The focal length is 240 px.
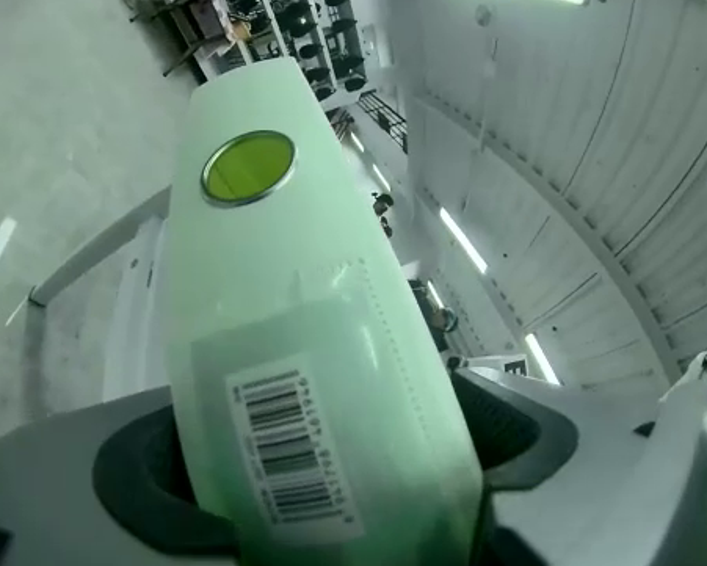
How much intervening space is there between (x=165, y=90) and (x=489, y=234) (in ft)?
13.458

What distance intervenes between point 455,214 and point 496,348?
9.149 feet

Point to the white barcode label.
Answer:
(287, 450)

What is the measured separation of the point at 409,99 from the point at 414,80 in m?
0.320

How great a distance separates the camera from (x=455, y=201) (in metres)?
3.773

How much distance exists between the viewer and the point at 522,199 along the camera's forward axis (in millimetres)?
2273

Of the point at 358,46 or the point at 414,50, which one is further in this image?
the point at 414,50

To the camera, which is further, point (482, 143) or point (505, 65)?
point (482, 143)

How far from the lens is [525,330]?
10.334ft

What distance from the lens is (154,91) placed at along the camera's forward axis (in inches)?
40.60

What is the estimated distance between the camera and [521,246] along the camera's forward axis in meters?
2.638

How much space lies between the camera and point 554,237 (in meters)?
2.049

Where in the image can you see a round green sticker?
(250, 168)

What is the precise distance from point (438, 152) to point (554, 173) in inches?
89.51

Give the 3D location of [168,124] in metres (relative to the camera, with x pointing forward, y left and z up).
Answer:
(1.199, 1.318, 1.106)

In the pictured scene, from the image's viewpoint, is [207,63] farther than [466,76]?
No

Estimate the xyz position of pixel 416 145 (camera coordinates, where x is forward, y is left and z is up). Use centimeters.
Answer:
(380.9, -115.5, 247.7)

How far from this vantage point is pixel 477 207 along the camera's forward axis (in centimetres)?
323.2

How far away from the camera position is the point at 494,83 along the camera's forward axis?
175.1cm
